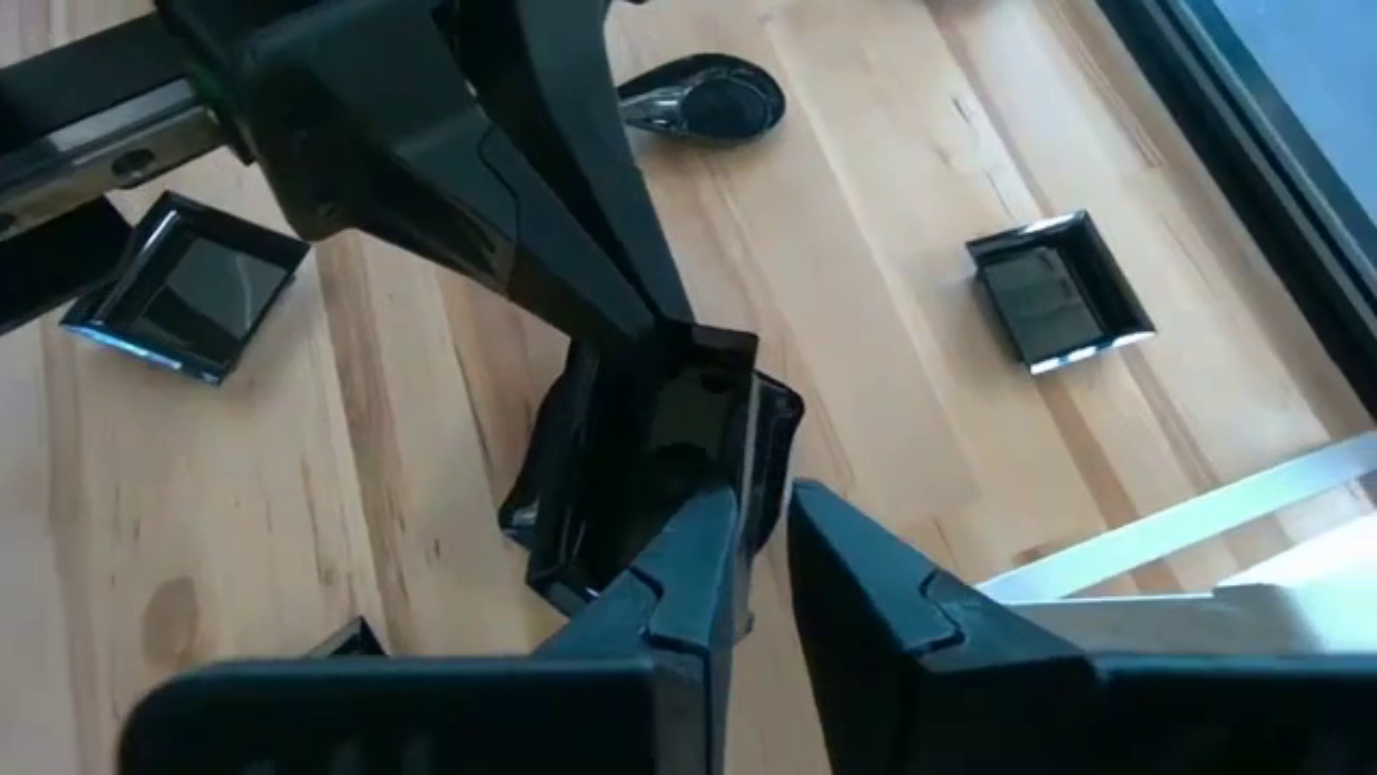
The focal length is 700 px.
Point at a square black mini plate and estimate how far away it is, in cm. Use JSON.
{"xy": [183, 304], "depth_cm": 25.8}
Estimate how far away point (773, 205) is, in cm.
31.0
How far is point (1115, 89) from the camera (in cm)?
35.3
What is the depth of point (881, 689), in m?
0.066
